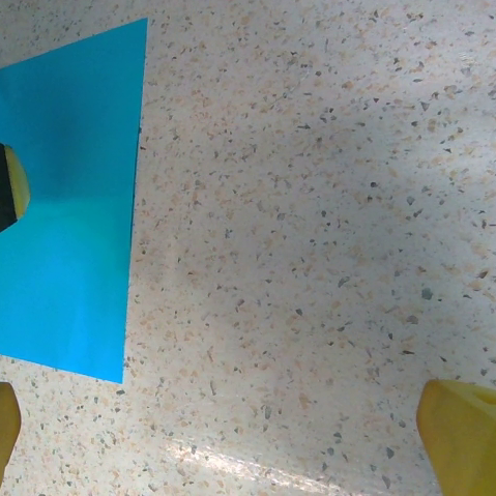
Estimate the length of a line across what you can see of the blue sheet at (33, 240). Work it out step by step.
True span: about 19.4 cm
Edge pixels: (25, 359), (47, 52)
Span in pixels = sqrt((47 - 25)^2 + (359 - 52)^2) = 308 px
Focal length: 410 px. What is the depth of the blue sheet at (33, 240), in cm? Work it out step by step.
Distance from the camera = focal length * true span / span in pixels = 410 * 19.4 / 308 = 25.8 cm
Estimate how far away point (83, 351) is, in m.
0.221
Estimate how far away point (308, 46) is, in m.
0.171
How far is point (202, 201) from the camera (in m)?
0.191
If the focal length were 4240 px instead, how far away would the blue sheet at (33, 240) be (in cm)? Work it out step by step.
Distance from the camera = focal length * true span / span in pixels = 4240 * 19.4 / 308 = 267.1 cm
